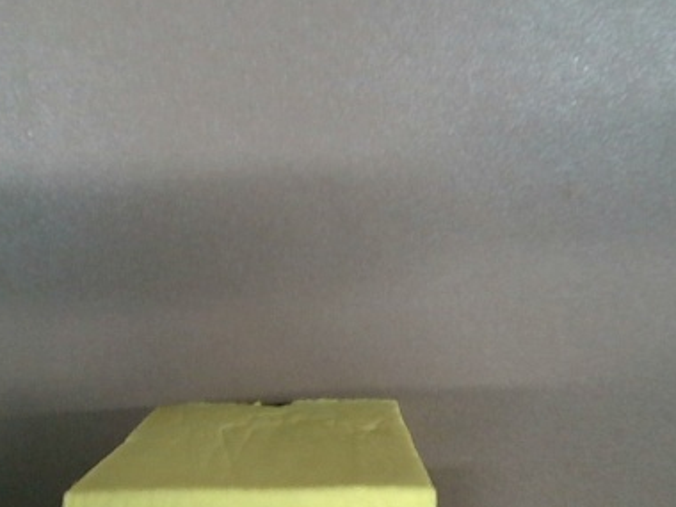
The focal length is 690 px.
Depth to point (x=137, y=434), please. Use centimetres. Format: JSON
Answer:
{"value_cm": 13.6}
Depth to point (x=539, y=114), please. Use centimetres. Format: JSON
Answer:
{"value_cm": 15.6}
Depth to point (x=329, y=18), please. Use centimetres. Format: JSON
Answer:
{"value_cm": 15.3}
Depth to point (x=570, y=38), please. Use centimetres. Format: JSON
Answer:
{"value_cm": 15.4}
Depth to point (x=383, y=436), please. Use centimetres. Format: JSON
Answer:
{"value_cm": 13.2}
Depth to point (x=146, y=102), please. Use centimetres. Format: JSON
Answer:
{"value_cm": 15.6}
